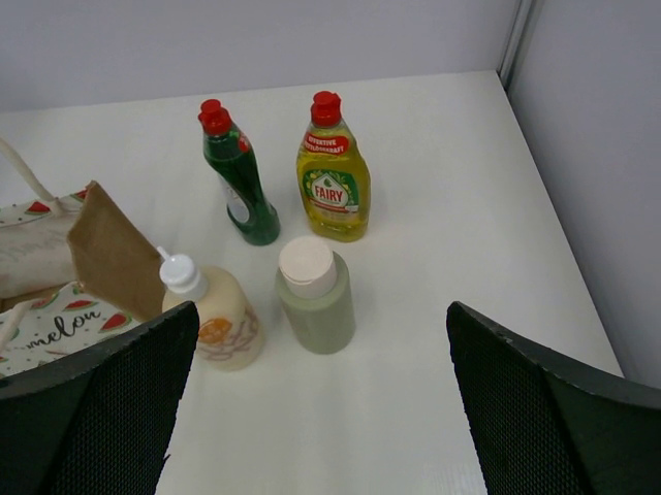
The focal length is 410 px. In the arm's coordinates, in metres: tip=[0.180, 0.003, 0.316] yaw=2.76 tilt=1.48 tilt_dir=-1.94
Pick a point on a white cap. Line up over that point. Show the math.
White cap: pixel (306, 263)
Spot straight below the gripper: (350, 445)
Offset right in the image ≈ -0.027 m
Offset up in the image ≈ 0.116 m
Image right, in the arm's axes = (cos(yaw), sin(yaw)) = (cos(2.76), sin(2.76)) = (-0.928, 0.372)
Image up, in the arm's axes = (-sin(yaw), cos(yaw)) = (-0.372, -0.928)
Move = offset right × image right + offset up × image up = -0.027 × (-0.928, 0.372) + 0.116 × (-0.372, -0.928) = (-0.018, -0.118) m
New position = tip + move = (0.180, 0.003) + (-0.018, -0.118) = (0.162, -0.115) m
Distance to move = √((-0.018)² + (-0.118)²) = 0.119 m
Lined up before the move (within 0.02 m)? 0.119 ≥ 0.02, so no
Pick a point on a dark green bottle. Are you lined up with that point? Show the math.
Dark green bottle: pixel (228, 150)
Spot straight below the gripper: (350, 445)
Offset right in the image ≈ -0.111 m
Offset up in the image ≈ 0.253 m
Image right, in the arm's axes = (cos(yaw), sin(yaw)) = (cos(2.76), sin(2.76)) = (-0.928, 0.372)
Image up, in the arm's axes = (-sin(yaw), cos(yaw)) = (-0.372, -0.928)
Move = offset right × image right + offset up × image up = -0.111 × (-0.928, 0.372) + 0.253 × (-0.372, -0.928) = (0.009, -0.276) m
New position = tip + move = (0.180, 0.003) + (0.009, -0.276) = (0.189, -0.273) m
Distance to move = √(0.009² + (-0.276)²) = 0.276 m
Lined up (within 0.02 m)? 0.276 ≥ 0.02, so no
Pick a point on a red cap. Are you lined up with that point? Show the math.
Red cap: pixel (324, 110)
Spot straight below the gripper: (350, 445)
Offset right in the image ≈ -0.009 m
Offset up in the image ≈ 0.262 m
Image right, in the arm's axes = (cos(yaw), sin(yaw)) = (cos(2.76), sin(2.76)) = (-0.928, 0.372)
Image up, in the arm's axes = (-sin(yaw), cos(yaw)) = (-0.372, -0.928)
Move = offset right × image right + offset up × image up = -0.009 × (-0.928, 0.372) + 0.262 × (-0.372, -0.928) = (-0.089, -0.246) m
New position = tip + move = (0.180, 0.003) + (-0.089, -0.246) = (0.091, -0.243) m
Distance to move = √((-0.089)² + (-0.246)²) = 0.262 m
Lined up (within 0.02 m)? 0.262 ≥ 0.02, so no
